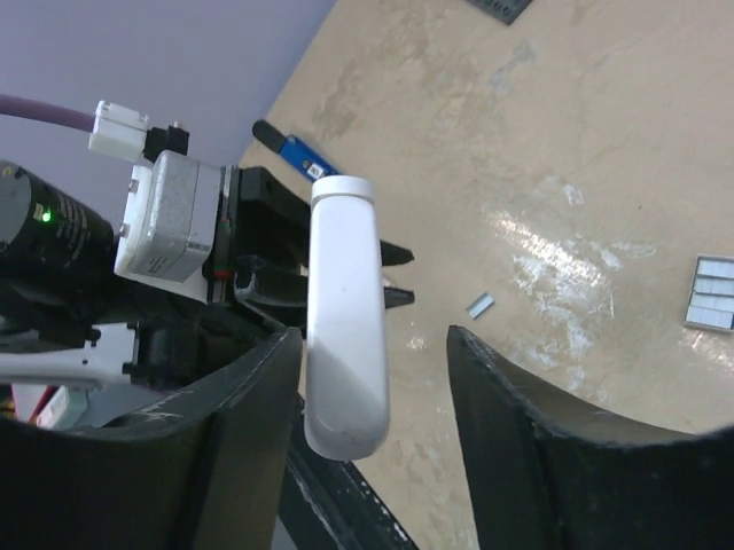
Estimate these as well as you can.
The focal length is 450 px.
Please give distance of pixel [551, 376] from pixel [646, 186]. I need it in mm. 179 millimeters
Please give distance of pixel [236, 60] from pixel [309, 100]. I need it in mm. 129 millimeters
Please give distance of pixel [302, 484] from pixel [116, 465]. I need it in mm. 494 millimeters
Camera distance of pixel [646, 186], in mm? 376 millimeters
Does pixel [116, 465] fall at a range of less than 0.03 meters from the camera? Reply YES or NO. NO
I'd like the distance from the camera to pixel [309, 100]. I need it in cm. 65.8 centimeters
